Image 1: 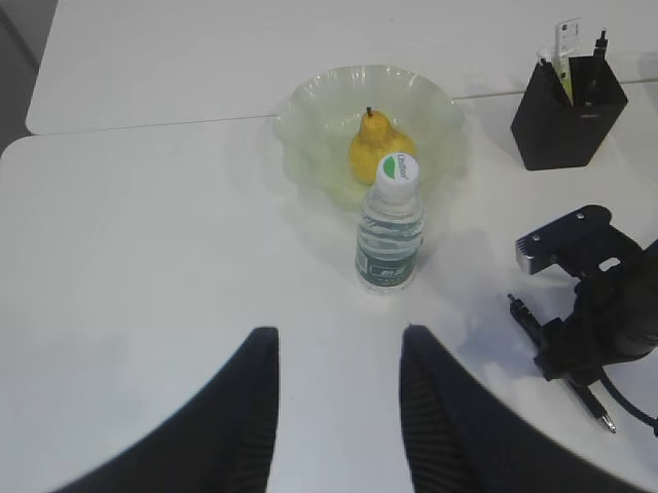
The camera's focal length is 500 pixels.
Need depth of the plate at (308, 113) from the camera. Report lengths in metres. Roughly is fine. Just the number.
0.61
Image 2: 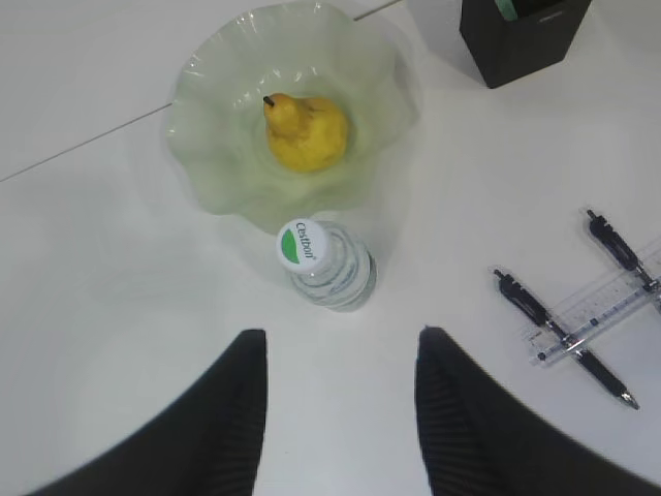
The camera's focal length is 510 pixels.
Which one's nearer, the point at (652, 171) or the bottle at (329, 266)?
bottle at (329, 266)
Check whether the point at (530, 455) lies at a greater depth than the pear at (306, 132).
Nope.
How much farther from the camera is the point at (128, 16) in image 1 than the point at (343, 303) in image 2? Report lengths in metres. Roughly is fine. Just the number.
0.40
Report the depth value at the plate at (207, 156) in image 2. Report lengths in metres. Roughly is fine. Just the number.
0.48
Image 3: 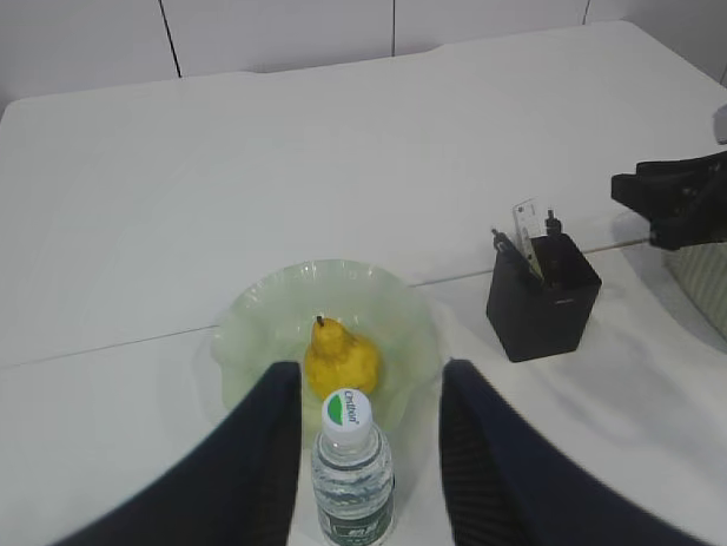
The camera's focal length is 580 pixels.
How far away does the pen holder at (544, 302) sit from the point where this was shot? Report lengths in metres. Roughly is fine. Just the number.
0.53
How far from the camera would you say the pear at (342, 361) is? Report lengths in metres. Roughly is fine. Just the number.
0.53
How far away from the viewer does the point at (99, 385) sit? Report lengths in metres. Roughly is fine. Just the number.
0.59
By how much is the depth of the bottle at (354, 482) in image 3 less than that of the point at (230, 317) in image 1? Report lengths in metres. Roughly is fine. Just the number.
0.12
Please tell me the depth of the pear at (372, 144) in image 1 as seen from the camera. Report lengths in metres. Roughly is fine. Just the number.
0.54
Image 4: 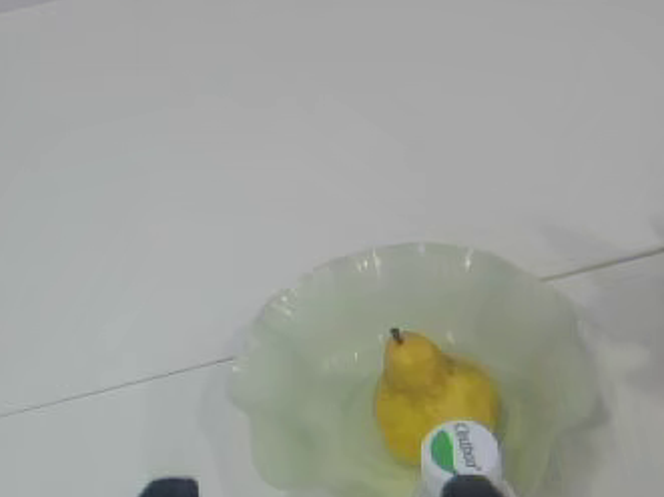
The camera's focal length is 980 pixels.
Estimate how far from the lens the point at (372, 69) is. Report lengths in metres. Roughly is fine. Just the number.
0.93
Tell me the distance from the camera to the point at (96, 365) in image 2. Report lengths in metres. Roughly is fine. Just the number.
0.48
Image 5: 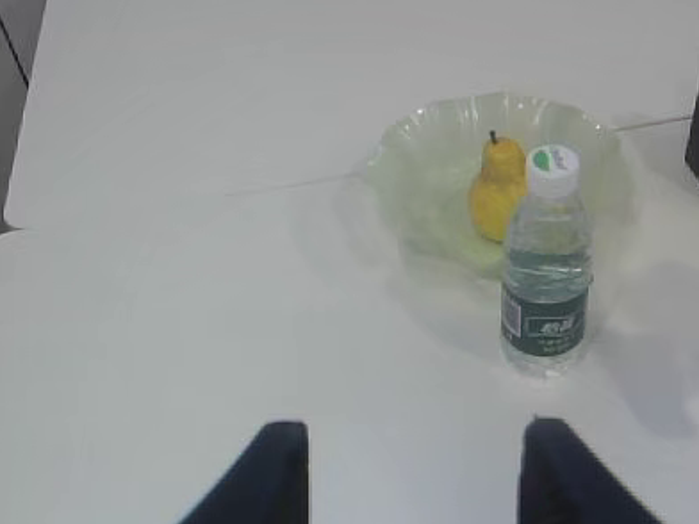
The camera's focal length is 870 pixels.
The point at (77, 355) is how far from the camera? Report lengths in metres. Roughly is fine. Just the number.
0.69
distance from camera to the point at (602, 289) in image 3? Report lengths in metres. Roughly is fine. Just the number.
0.67
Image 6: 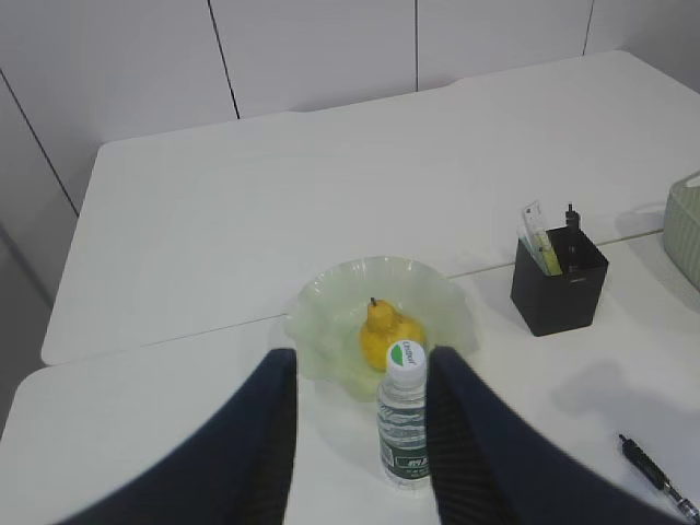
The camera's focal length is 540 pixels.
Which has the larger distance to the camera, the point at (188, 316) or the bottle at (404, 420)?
point at (188, 316)
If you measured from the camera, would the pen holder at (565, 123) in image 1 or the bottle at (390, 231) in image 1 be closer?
bottle
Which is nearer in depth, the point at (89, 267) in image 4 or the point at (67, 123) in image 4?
point at (89, 267) in image 4
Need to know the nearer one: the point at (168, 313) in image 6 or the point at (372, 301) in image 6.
point at (372, 301) in image 6
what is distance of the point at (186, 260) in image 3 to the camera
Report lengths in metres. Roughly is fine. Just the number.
0.72
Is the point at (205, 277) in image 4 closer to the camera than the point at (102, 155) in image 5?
Yep.
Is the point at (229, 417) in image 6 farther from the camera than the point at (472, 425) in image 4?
Nope.
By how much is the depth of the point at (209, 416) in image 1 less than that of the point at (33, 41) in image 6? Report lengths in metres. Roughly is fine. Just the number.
0.91
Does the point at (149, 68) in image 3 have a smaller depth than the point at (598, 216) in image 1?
Nope.
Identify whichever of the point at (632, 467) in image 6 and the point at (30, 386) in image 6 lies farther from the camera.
point at (30, 386) in image 6
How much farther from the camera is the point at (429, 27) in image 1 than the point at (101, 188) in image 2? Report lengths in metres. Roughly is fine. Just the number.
0.22
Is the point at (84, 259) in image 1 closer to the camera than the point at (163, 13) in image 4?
Yep.
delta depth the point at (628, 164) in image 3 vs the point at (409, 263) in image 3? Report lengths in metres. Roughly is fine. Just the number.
0.13
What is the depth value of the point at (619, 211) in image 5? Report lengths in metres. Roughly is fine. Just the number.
0.69
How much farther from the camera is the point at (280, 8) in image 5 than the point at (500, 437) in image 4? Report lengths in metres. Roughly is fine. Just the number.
0.46
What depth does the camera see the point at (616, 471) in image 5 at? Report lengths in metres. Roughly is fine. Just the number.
0.56
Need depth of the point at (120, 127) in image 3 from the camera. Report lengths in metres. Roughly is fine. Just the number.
0.93
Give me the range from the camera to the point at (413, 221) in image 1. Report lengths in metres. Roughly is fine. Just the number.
0.41
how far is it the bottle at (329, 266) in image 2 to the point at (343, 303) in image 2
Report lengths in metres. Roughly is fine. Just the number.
0.08
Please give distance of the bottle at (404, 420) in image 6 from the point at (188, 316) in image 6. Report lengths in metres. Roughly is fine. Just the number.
0.39
